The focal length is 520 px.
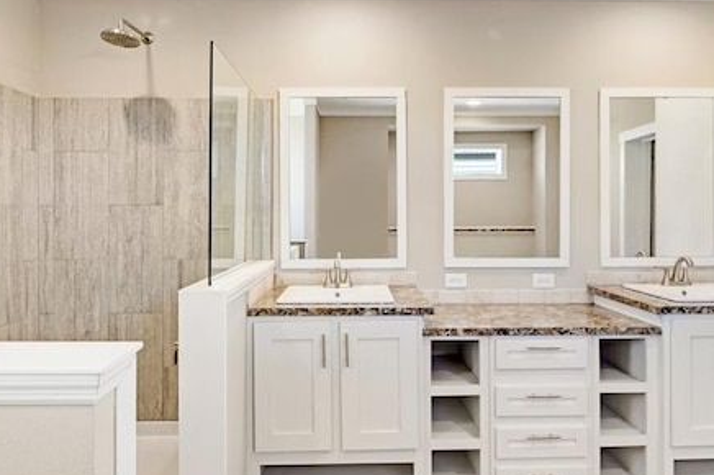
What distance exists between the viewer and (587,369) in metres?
2.42

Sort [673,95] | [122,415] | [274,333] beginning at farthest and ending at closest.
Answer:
[673,95]
[274,333]
[122,415]

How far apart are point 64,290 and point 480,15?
2.80 m

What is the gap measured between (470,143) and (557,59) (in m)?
0.70

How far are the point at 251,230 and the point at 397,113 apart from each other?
3.47ft

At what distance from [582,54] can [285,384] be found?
2.42m

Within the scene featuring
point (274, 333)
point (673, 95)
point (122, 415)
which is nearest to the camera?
point (122, 415)

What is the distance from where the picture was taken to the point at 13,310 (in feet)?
9.19

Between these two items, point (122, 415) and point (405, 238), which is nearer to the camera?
point (122, 415)

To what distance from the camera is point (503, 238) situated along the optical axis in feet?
9.87

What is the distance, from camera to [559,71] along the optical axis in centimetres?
296

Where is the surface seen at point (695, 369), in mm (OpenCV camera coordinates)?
(1552, 603, 2380)

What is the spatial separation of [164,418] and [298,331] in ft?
3.82

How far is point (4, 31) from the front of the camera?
2695 millimetres

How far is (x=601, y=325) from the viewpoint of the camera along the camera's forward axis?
244 cm

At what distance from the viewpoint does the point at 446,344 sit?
2973 millimetres

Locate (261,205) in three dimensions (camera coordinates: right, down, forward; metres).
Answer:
(-0.52, -0.18, 2.90)

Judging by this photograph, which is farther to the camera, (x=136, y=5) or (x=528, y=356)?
(x=136, y=5)

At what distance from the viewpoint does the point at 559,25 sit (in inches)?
116

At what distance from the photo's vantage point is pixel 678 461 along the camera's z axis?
2.57 meters

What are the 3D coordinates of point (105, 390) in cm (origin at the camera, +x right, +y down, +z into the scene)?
(-52, 32, 113)

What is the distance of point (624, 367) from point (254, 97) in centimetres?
241

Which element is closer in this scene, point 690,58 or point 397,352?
point 397,352
